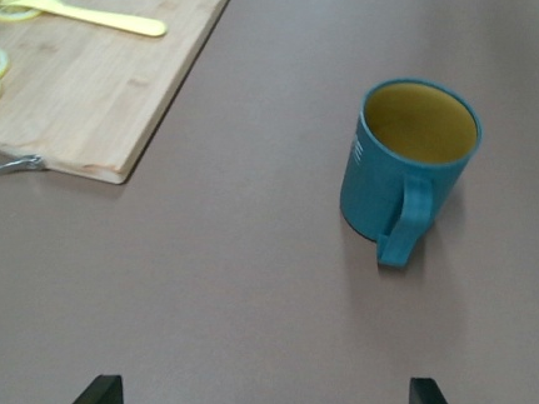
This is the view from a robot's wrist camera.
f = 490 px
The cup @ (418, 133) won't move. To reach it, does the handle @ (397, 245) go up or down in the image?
Up

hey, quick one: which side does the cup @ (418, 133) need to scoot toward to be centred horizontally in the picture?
Left

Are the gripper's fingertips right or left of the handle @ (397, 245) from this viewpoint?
Left

